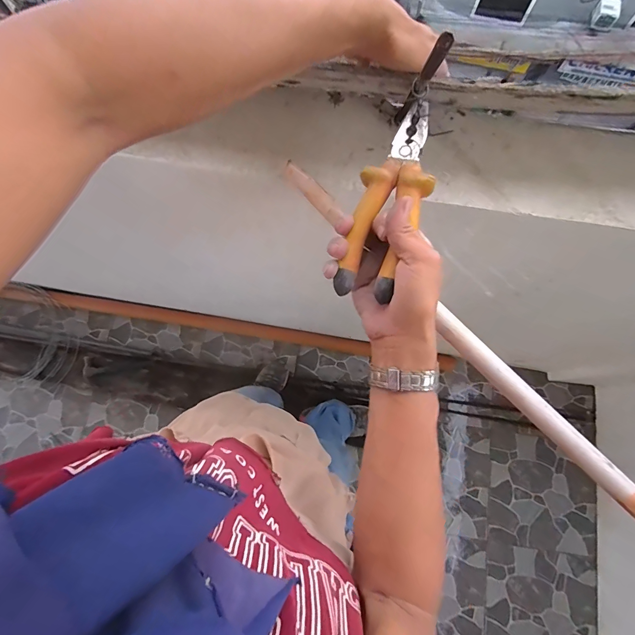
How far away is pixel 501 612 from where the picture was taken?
110.9 centimetres

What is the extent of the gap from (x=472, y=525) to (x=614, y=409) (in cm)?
59.2

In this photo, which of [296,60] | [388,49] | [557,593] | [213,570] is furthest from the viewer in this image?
[557,593]

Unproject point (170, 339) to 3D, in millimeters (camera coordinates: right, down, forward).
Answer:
(-583, 86, 1421)

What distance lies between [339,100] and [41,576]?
51.1cm

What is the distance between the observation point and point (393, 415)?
1.048 ft

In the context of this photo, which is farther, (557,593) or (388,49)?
(557,593)

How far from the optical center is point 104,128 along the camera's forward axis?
0.200m

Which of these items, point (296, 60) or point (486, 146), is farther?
point (486, 146)

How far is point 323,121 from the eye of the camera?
0.465 metres

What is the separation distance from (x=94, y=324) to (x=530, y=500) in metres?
1.673

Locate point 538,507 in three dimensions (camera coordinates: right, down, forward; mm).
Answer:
(721, 617, 1167)

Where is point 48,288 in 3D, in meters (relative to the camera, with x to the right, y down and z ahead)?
(-1.003, -0.106, 1.338)

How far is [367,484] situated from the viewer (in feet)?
1.071

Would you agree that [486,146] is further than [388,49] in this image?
Yes

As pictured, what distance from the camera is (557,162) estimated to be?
0.447 meters

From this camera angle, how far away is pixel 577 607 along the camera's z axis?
1.070 meters

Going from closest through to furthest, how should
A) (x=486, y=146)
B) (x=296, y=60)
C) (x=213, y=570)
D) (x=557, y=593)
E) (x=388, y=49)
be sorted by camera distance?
1. (x=213, y=570)
2. (x=296, y=60)
3. (x=388, y=49)
4. (x=486, y=146)
5. (x=557, y=593)

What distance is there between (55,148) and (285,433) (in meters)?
0.406

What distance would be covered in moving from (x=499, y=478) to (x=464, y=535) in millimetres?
217

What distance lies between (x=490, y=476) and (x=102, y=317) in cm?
152.8

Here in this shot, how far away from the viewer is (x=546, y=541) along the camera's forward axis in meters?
1.141

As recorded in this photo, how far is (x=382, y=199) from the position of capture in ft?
1.097
